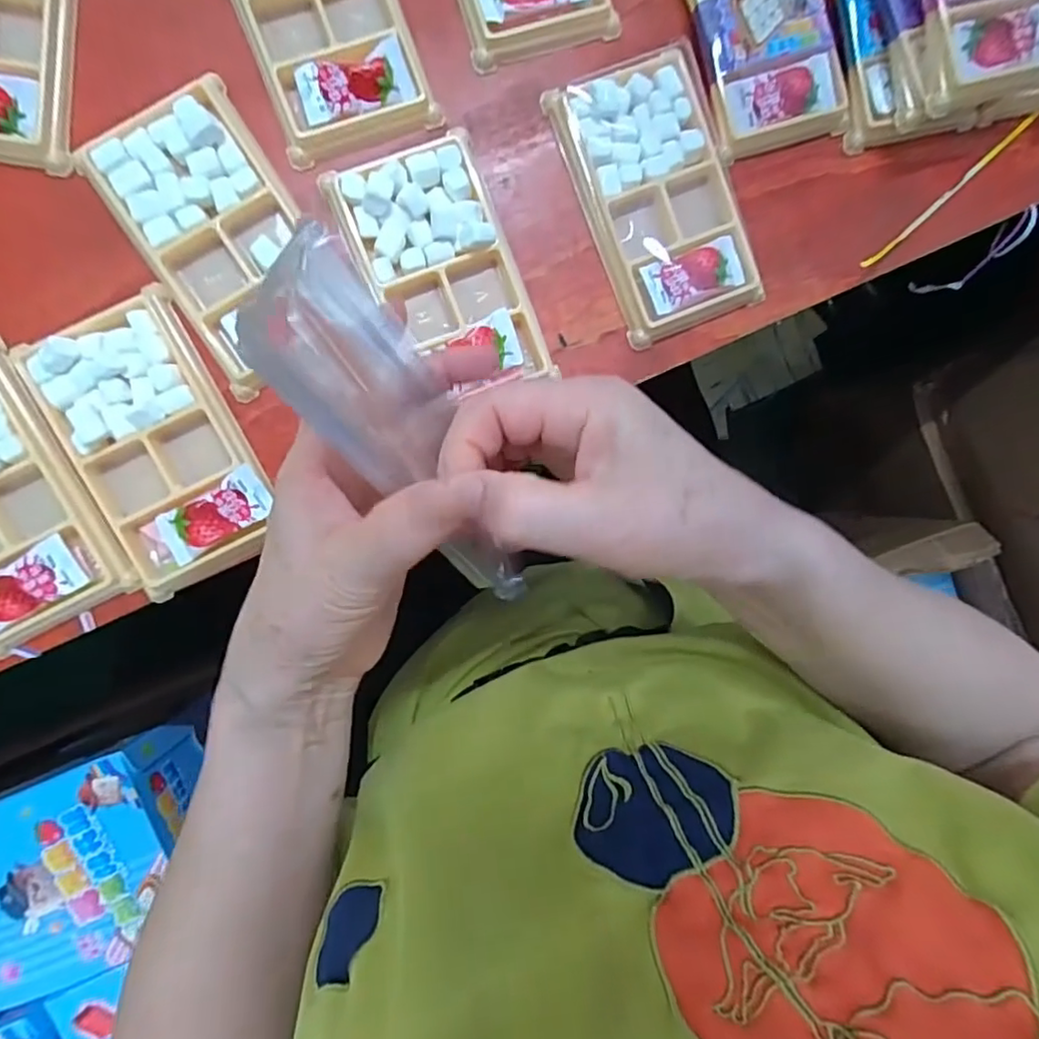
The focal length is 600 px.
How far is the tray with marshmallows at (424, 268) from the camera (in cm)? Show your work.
Edges: (414, 145), (506, 379)
Physical size ≈ 12.8 cm
Size in the image = sqrt((506 - 414)^2 + (379 - 145)^2) = 251 px
Distance = focal length * physical size / size in the image = 600 * 12.8 / 251 = 30.6 cm
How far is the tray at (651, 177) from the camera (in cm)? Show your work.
Edges: (611, 67), (705, 322)
Physical size ≈ 14.4 cm
Size in the image = sqrt((705 - 611)^2 + (322 - 67)^2) = 272 px
Distance = focal length * physical size / size in the image = 600 * 14.4 / 272 = 31.8 cm
